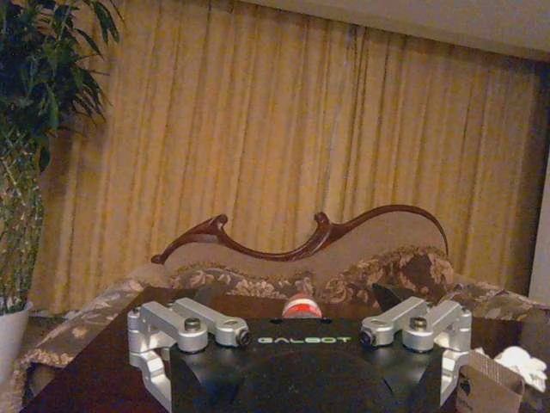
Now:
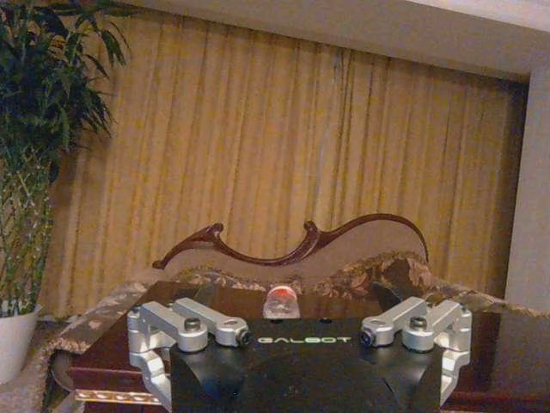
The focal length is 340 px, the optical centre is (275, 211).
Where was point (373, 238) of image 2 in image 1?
[389, 232]
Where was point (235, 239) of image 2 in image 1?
[241, 232]
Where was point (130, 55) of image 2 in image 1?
[125, 31]
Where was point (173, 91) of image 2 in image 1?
[173, 72]
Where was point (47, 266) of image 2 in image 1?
[40, 260]
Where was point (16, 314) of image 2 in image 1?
[5, 313]
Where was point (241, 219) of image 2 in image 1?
[246, 210]
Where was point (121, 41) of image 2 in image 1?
[115, 15]
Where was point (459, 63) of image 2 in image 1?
[483, 41]
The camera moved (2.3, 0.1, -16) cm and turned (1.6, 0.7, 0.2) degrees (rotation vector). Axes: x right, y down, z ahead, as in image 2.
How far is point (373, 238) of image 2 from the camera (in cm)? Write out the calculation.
Same point in image 1: (389, 232)
Lens distortion: small
With the camera's turn undone = (389, 232) rotated by (-1.6, -0.7, -0.2) degrees = (385, 241)
Parallax in x = 385 - 373 = 12 px
Pixels from centre = 385 - 275 = 110 px
Depth = (focal length · move right - pixels from centre · move ahead) / parallax = (340 · 2.3 - 110 · (-16)) / 12 = (782 - (-1760)) / 12 = 2542 / 12 = 211.8 cm
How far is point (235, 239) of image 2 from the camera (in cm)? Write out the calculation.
Same point in image 1: (241, 232)
Lens distortion: small
With the camera's turn undone = (241, 232) rotated by (-1.6, -0.7, -0.2) degrees = (237, 242)
Parallax in y = 242 - 239 = 3 px, too small to triangulate
Depth ≈ 256.4 cm
